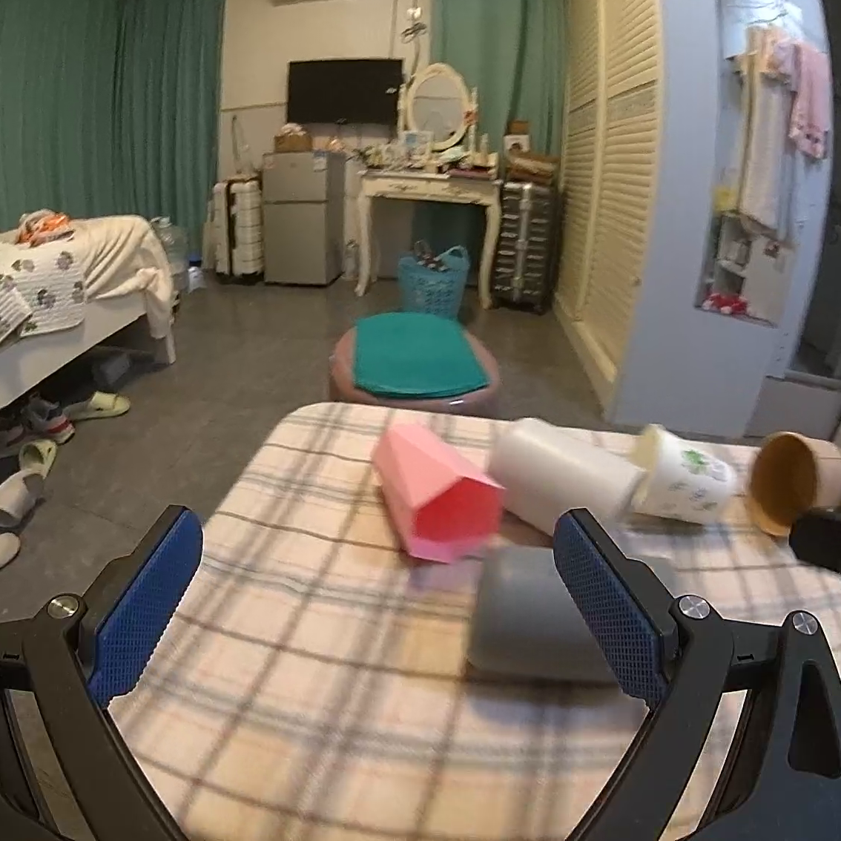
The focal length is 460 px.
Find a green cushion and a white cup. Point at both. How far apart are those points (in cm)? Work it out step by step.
Green cushion: at (407, 354), depth ≈ 67.9 cm
White cup: at (687, 484), depth ≈ 27.0 cm
Gap in the image plane ≈ 21.5 cm
Depth gap = 67.9 - 27.0 = 40.9 cm
Total distance = √(gap in the image plane² + depth gap²) = √(21.5² + 40.9²) = 46.2 cm
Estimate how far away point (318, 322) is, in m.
2.16
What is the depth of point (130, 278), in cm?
134.0
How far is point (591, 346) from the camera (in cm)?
171.7
